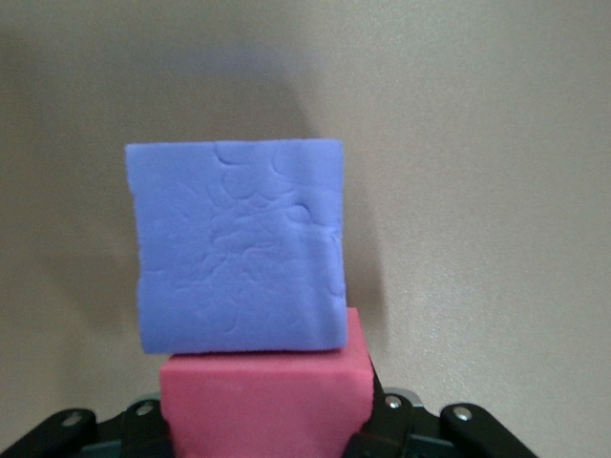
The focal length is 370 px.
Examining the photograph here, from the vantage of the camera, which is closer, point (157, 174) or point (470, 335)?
point (157, 174)

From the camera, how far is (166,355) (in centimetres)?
16.7

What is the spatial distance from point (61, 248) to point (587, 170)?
0.754 ft

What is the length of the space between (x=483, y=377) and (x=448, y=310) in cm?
3.5

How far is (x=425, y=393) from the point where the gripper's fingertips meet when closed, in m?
0.065

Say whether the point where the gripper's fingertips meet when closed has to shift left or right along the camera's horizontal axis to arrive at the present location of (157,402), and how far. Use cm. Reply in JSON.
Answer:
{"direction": "left", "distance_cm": 3.6}

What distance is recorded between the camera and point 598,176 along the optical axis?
153mm

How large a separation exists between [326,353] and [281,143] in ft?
0.200

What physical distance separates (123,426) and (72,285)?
0.088 m

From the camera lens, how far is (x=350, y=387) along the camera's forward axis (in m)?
0.102

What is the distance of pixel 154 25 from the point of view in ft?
0.503

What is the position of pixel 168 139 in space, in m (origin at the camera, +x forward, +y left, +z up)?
(0.157, 0.060, 0.039)

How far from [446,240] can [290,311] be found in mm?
86

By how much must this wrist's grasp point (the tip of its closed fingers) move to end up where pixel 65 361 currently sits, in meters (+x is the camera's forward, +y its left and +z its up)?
(0.005, 0.101, 0.000)

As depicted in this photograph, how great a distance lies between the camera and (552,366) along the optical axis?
16.2 cm

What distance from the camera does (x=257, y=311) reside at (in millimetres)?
103

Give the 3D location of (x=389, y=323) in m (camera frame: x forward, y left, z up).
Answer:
(0.162, -0.036, -0.041)

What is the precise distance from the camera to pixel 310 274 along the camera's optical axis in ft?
0.335

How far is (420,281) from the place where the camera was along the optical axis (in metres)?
0.160

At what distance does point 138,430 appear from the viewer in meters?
0.099

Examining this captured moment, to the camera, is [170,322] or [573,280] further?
[573,280]

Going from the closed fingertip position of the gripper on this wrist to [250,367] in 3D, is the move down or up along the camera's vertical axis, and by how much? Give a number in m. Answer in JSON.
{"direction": "up", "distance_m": 0.022}

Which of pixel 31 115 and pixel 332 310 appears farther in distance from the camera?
pixel 31 115

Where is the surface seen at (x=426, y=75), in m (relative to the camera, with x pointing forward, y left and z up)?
(0.152, -0.049, 0.064)

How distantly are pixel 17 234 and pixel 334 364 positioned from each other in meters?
0.154
